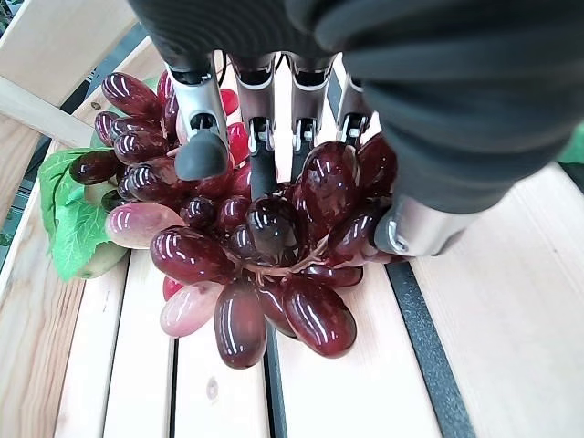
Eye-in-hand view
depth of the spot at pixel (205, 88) Approximately 10.3 cm
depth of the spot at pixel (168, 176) Approximately 14.1 cm
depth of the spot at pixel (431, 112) Approximately 5.2 cm
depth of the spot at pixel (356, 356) Approximately 11.9 cm
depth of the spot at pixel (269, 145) Approximately 14.9 cm
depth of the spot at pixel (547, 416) Approximately 8.2 cm
